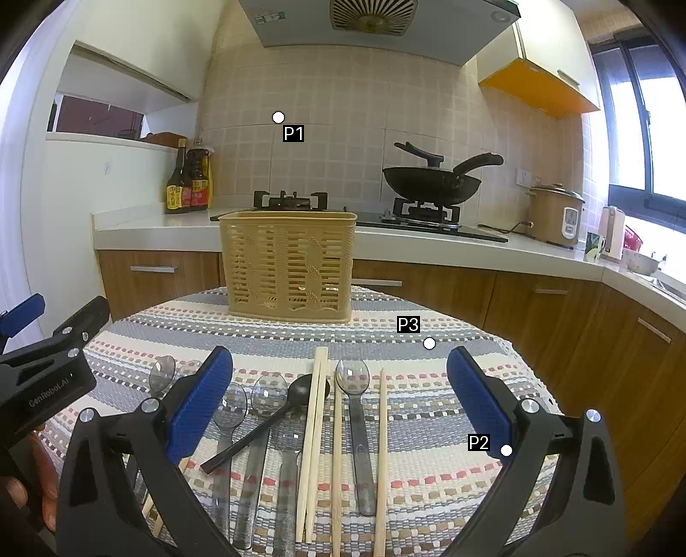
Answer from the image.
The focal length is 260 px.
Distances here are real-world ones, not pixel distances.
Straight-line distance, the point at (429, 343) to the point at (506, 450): 0.276 metres.
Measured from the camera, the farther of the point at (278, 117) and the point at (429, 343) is the point at (278, 117).
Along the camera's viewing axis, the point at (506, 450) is 0.054 metres out.
